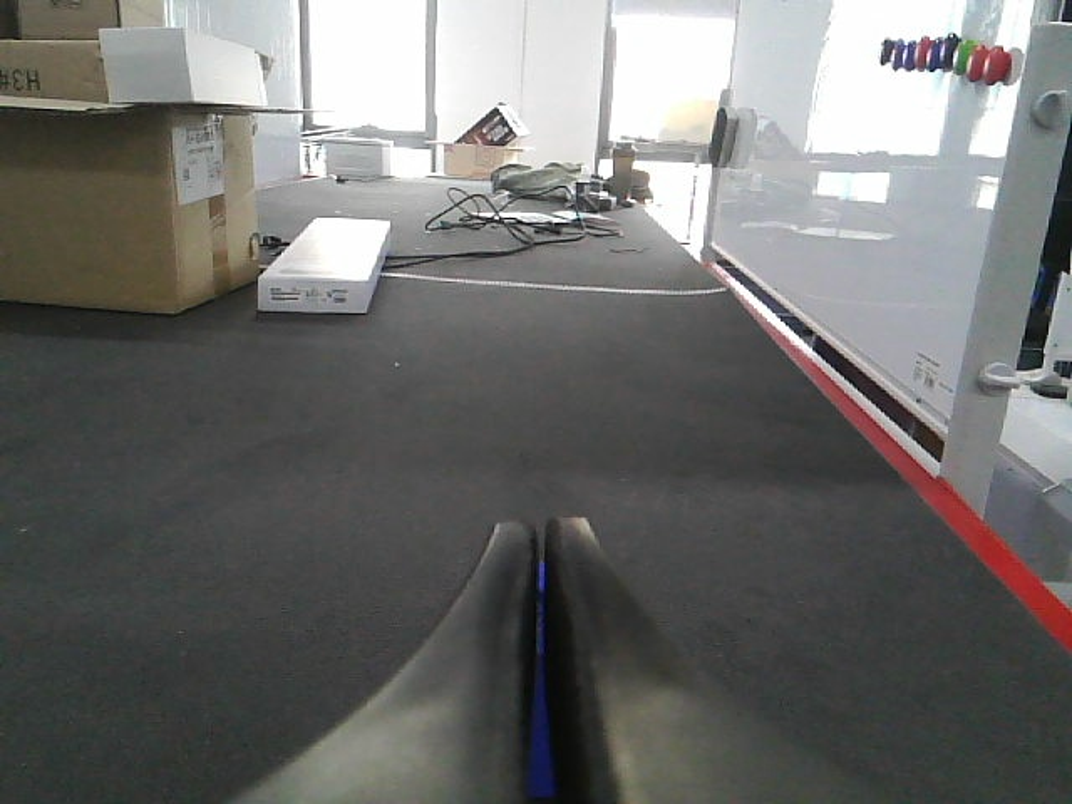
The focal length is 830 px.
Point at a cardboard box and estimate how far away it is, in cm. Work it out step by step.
Position in the image: (128, 208)
Endpoints: (128, 111), (128, 309)
Span in the image = 309 − 111 = 198 px
Actual span ≈ 23.5 cm
Distance from the camera = focal length × actual span ÷ span in the image = 830 × 23.5 ÷ 198 = 98.5 cm
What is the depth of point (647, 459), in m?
0.681
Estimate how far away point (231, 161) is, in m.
1.135
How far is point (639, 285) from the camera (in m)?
1.381
